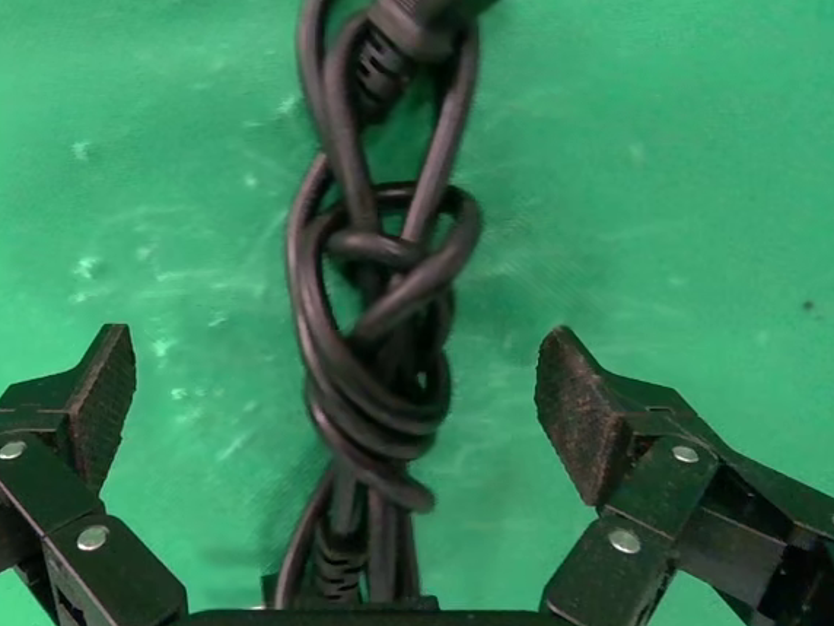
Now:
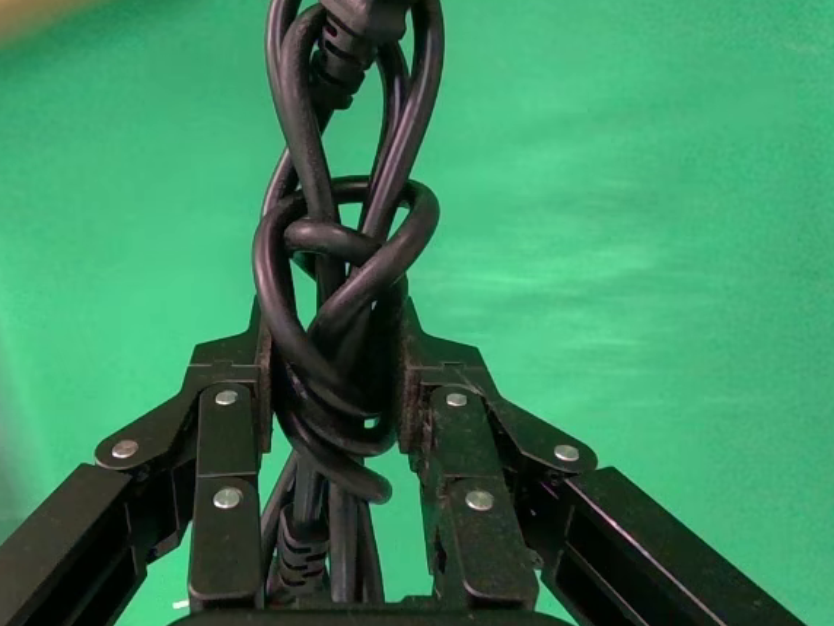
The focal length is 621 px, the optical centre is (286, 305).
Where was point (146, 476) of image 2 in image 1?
on the gripper
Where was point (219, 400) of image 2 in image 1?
on the gripper
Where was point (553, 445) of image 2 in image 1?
on the gripper
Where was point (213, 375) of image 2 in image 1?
on the gripper
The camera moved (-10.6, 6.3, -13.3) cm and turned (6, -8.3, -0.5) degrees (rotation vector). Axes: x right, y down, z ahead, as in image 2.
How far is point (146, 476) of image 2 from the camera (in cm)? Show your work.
In image 1: it moves with the camera, so can't triangulate
Estimated depth ≈ 10.7 cm
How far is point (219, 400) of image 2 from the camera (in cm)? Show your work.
In image 1: it moves with the camera, so can't triangulate
Estimated depth ≈ 12.0 cm
